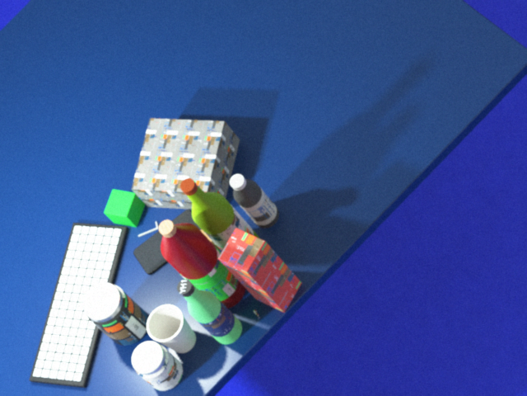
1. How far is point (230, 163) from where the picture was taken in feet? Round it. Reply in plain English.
Its depth is about 14 ft.
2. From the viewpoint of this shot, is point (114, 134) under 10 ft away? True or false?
false
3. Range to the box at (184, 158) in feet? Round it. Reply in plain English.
Estimated at 14 ft.
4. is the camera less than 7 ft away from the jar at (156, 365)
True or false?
false
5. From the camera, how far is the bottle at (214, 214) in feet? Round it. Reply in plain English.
Its depth is about 13 ft.
